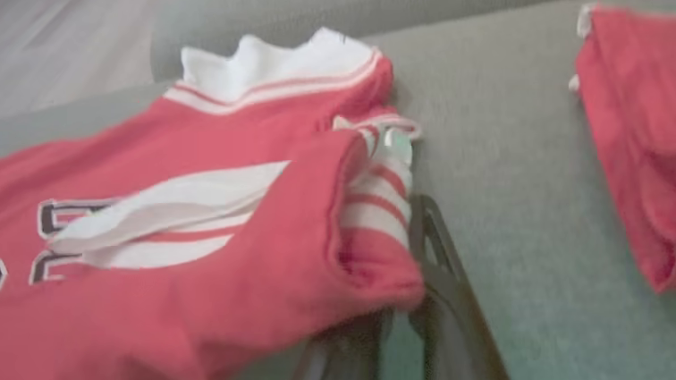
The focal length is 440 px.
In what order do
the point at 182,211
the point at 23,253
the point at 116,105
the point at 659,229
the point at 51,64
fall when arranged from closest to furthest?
1. the point at 659,229
2. the point at 182,211
3. the point at 23,253
4. the point at 116,105
5. the point at 51,64

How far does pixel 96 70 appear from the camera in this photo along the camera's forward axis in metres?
1.325

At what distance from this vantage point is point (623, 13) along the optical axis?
7.16 inches

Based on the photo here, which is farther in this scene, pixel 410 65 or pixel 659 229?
pixel 410 65

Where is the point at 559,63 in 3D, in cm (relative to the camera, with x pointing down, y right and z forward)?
(-7.5, 12.9, 24.1)

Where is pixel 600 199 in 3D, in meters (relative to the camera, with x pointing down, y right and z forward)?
(0.004, 0.110, 0.173)

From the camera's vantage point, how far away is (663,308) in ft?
0.457

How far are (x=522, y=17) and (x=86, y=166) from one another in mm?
295

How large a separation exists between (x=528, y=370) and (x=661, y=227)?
0.206 ft

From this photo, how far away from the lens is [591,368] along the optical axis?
0.136 m

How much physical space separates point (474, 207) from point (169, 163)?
0.524ft

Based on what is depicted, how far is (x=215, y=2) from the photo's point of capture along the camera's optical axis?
512 mm

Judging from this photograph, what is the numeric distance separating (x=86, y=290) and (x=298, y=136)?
4.16 inches

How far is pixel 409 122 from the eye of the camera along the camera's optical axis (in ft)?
0.730

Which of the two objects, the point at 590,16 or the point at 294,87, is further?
the point at 294,87

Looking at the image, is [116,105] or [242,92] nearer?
[242,92]

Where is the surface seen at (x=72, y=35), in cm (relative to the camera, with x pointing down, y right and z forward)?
(-51.9, -88.0, 156.0)

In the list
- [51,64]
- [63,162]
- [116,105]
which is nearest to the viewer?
[63,162]

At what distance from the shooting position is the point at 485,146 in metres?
0.209

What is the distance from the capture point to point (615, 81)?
0.156m

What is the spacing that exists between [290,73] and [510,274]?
17.6 cm

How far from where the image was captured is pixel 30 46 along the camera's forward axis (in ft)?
5.220

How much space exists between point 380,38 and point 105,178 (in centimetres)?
20.3
